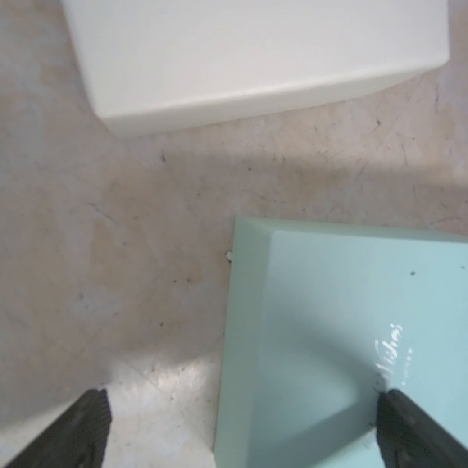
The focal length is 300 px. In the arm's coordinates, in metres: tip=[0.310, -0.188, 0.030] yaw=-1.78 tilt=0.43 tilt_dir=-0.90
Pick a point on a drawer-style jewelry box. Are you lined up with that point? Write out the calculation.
Drawer-style jewelry box: pixel (376, 311)
Spot straight below the gripper: (233, 399)
Offset right in the picture: about 0.037 m
Offset up in the picture: about 0.030 m
Picture right, in the arm's axes = (cos(yaw), sin(yaw)) = (cos(-1.78), sin(-1.78)) = (-0.208, -0.978)
Picture up, in the arm's axes = (-sin(yaw), cos(yaw)) = (0.978, -0.208)
Move = offset right * picture right + offset up * picture up = 0.037 * (-0.208, -0.978) + 0.030 * (0.978, -0.208) = (0.022, -0.042) m
Target = tip + move = (0.310, -0.188) + (0.022, -0.042) = (0.332, -0.230) m
Distance to move = sqrt(0.022^2 + (-0.042)^2) = 0.047 m
Lined up (within 0.02 m)? 0.047 >= 0.02, so no
